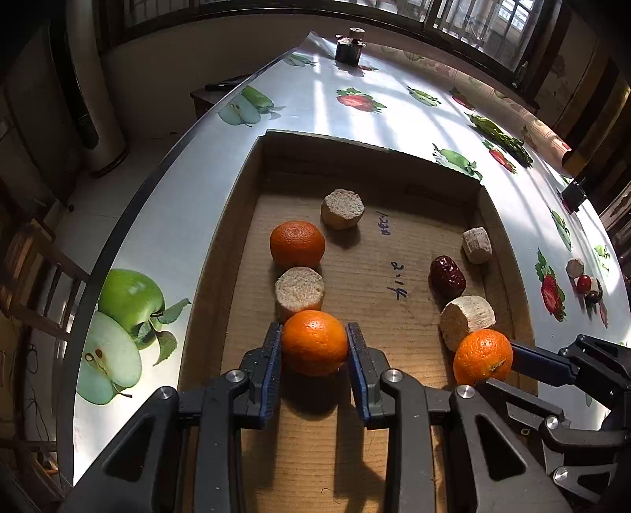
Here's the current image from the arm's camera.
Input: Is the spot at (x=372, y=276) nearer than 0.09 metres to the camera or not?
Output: No.
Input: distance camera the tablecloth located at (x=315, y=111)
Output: Approx. 26.0 centimetres.
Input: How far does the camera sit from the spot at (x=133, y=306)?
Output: Approx. 11.6 centimetres.
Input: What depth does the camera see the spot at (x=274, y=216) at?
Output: Approx. 17.0 centimetres.
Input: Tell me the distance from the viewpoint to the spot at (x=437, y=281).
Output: Approx. 15.2 centimetres.
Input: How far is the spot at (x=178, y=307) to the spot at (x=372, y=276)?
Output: Approx. 12.6 centimetres.
